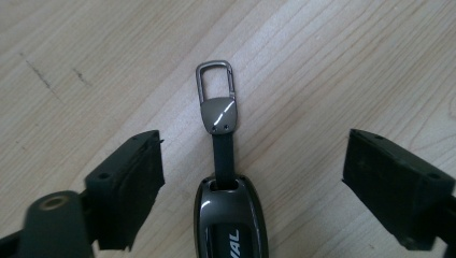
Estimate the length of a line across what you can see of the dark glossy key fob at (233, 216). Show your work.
Real span ~ 3.8 cm
Endpoints: (195, 216), (262, 216)
Span in pixels = 262 - 195 = 67 px
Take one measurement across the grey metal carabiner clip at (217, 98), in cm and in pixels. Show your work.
Real span ~ 4.3 cm
Endpoints: (212, 61), (222, 134)
Span in pixels = sqrt((222 - 212)**2 + (134 - 61)**2) = 74 px
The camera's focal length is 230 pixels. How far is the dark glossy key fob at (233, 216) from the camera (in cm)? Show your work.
Depth = focal length * real span / span in pixels = 230 * 3.8 / 67 = 13.0 cm
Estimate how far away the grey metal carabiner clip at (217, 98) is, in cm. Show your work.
Depth = focal length * real span / span in pixels = 230 * 4.3 / 74 = 13.4 cm
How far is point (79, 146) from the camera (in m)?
0.150
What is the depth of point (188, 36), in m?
0.138
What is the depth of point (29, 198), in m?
0.156
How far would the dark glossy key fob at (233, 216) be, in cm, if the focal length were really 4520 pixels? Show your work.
Depth = focal length * real span / span in pixels = 4520 * 3.8 / 67 = 256.4 cm
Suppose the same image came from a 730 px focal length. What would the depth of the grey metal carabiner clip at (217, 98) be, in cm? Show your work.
Depth = focal length * real span / span in pixels = 730 * 4.3 / 74 = 42.4 cm
